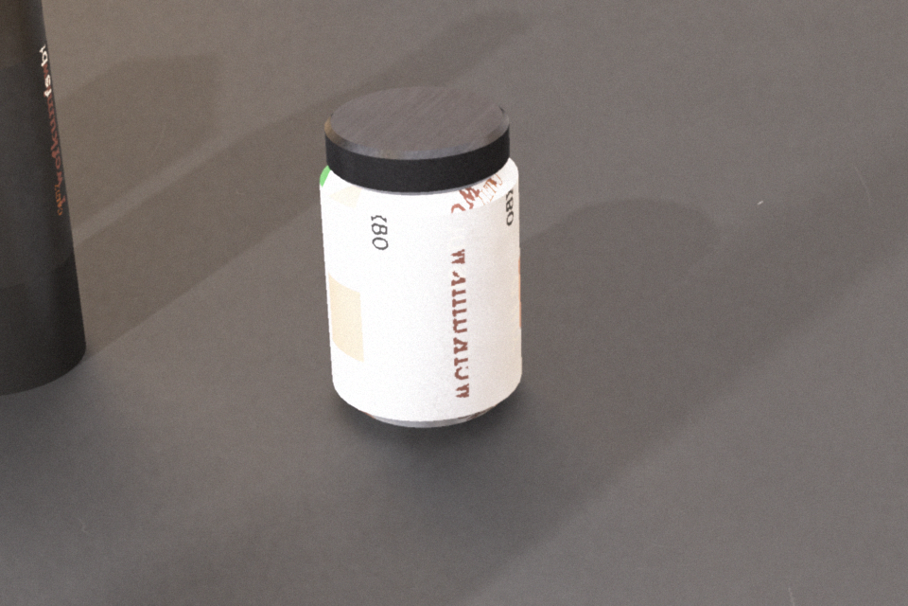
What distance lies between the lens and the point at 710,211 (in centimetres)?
79.8

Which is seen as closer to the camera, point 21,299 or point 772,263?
point 21,299

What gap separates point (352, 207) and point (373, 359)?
0.172 feet

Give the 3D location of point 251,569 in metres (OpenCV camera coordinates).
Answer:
(-0.059, 0.078, 0.584)

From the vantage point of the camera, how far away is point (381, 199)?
0.616 metres

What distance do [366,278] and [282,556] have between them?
0.094m

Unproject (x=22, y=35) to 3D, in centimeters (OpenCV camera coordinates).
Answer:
(-13.8, -8.6, 63.8)

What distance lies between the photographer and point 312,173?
84.4 centimetres

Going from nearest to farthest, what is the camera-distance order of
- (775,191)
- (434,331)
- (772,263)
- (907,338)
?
(434,331) < (907,338) < (772,263) < (775,191)

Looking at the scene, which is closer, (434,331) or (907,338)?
(434,331)

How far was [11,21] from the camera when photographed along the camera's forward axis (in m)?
0.633

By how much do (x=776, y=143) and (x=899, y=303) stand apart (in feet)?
0.506

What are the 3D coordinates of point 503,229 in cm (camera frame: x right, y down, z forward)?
(1.6, -2.3, 63.0)

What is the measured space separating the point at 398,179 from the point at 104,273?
19.5cm

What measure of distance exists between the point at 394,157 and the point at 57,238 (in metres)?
0.136

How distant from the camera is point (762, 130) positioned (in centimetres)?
87.2

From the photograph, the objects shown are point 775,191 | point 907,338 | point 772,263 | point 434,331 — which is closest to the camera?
point 434,331

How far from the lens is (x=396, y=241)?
0.617 meters

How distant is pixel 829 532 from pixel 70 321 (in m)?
0.271

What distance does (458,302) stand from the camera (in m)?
0.629

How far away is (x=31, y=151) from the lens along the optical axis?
2.145ft

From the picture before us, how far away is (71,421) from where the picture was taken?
664 mm
